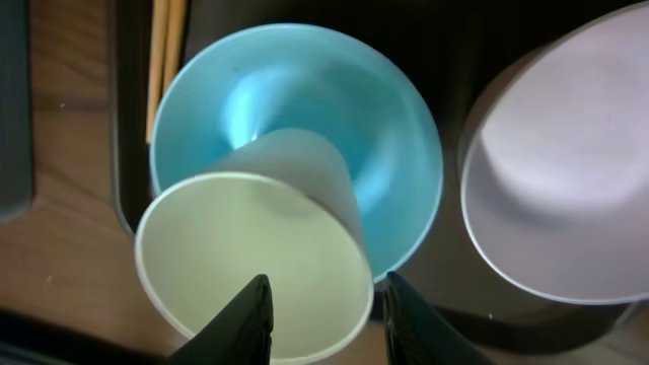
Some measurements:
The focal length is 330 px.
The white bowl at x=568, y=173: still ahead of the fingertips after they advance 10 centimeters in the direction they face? No.
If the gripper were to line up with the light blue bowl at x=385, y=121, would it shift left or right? Right.
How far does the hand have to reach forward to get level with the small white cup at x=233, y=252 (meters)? Approx. 0.041 meters.
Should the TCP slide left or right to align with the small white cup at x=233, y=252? Left.
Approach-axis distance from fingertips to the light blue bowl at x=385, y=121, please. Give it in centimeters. Approx. 8.7 centimeters.
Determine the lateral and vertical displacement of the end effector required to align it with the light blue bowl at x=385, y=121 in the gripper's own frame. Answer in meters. Right 0.031 meters and up 0.031 meters.
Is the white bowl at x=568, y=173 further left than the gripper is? No.
